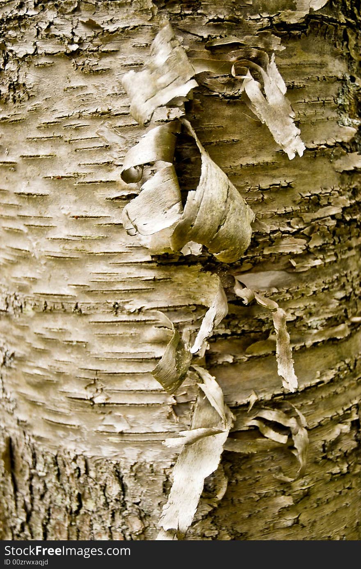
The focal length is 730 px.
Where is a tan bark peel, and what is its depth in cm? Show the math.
Pixel: (197, 454)
Endpoints: (163, 538), (213, 378)
Size in pixels = sqrt((213 - 163)^2 + (538 - 378)^2) = 168 px
Real size ≈ 10.0 cm
Depth = focal length * real size / size in pixels = 730 * 10.0 / 168 = 43.5 cm
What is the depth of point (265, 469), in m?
0.46
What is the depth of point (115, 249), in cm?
44.2
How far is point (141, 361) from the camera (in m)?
0.45
